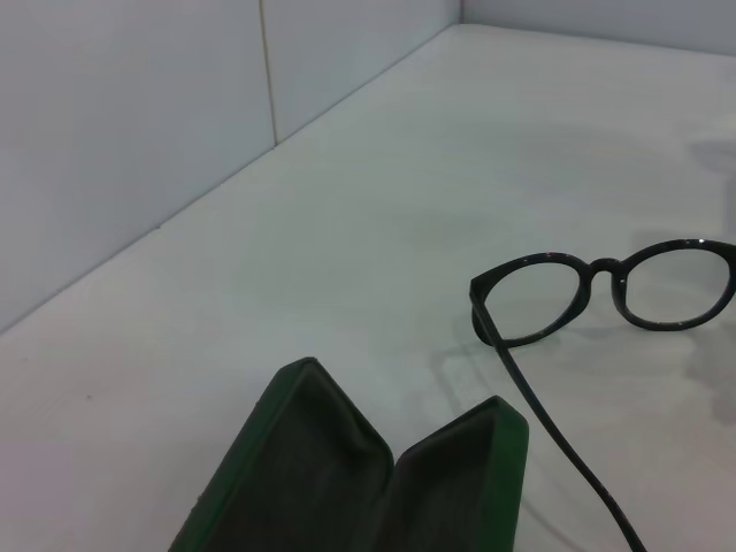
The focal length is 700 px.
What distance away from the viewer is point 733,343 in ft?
1.197

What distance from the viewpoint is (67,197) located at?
390mm

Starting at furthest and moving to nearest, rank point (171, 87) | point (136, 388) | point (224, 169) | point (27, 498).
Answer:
1. point (224, 169)
2. point (171, 87)
3. point (136, 388)
4. point (27, 498)

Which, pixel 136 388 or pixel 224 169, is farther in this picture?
pixel 224 169

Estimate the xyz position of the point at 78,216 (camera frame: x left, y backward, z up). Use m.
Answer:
(0.160, -0.400, 0.036)

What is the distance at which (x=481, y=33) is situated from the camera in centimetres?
79.2

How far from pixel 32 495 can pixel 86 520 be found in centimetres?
3.0

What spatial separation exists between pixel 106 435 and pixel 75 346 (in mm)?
70

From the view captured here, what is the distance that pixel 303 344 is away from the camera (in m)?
0.368

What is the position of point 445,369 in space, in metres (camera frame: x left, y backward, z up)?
(-0.043, -0.351, -0.045)

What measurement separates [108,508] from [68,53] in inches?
9.00

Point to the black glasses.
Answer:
(605, 266)

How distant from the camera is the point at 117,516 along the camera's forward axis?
286 millimetres

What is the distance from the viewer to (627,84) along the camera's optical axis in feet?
2.173

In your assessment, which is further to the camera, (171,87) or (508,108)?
(508,108)

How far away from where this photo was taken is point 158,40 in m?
0.417

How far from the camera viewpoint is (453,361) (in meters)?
0.356
